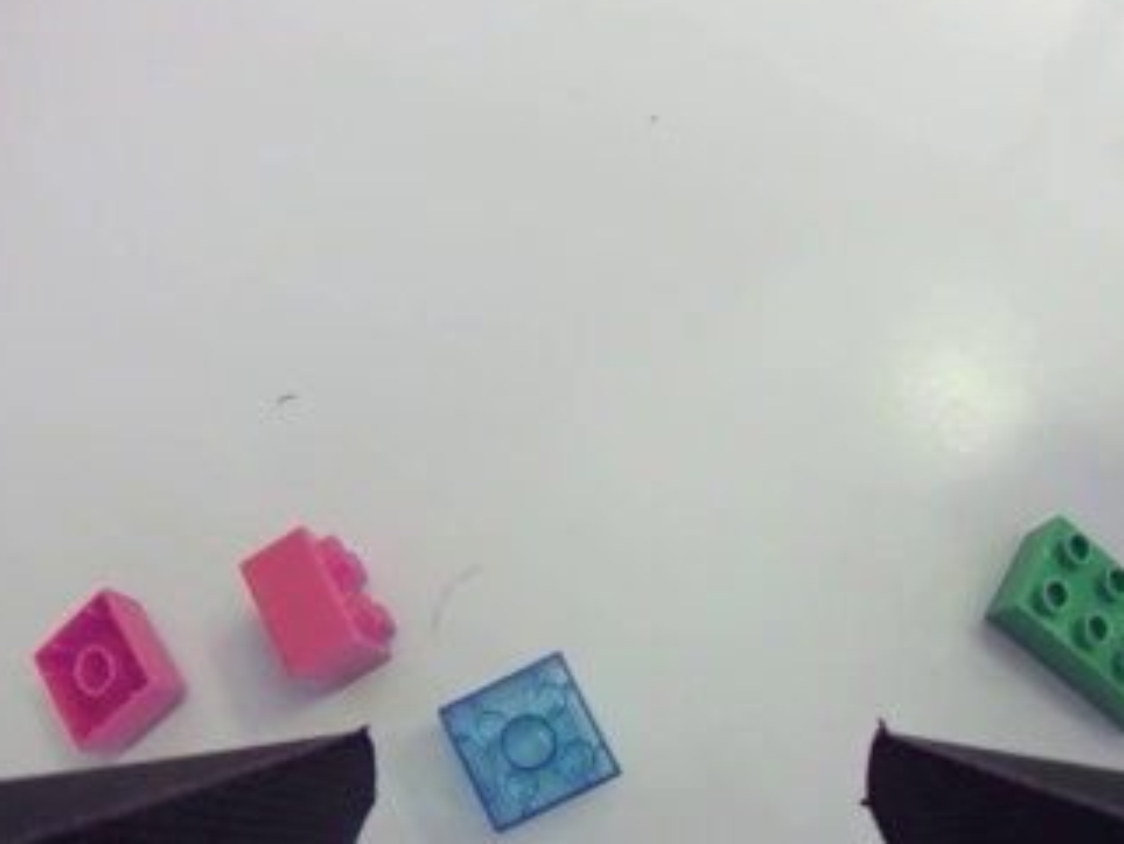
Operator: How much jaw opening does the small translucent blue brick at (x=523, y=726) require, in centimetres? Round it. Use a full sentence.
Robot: The span of the small translucent blue brick at (x=523, y=726) from edge to edge is 3 centimetres.
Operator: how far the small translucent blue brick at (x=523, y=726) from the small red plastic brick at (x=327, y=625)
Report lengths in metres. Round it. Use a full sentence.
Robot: From the small translucent blue brick at (x=523, y=726) to the small red plastic brick at (x=327, y=625) it is 0.05 metres.
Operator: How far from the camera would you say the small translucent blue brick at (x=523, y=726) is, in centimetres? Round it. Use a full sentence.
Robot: In camera coordinates, the small translucent blue brick at (x=523, y=726) has a depth of 17 centimetres.
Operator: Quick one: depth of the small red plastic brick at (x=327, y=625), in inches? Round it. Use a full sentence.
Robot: The small red plastic brick at (x=327, y=625) is at a depth of 7 inches.
